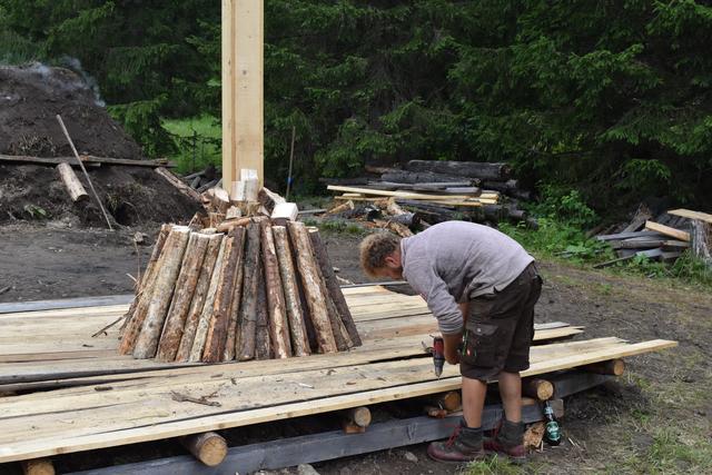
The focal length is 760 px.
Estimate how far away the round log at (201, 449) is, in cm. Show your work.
Edges: (182, 443), (227, 443)
Real size ≈ 20.2 cm
Size in the image = 227 - 182 = 45 px
Depth = focal length * real size / size in the image = 760 * 20.2 / 45 = 341.2 cm
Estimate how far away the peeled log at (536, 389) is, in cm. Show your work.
Edges: (522, 389), (554, 389)
Real size ≈ 19.8 cm
Size in the image = 554 - 522 = 32 px
Depth = focal length * real size / size in the image = 760 * 19.8 / 32 = 470.2 cm
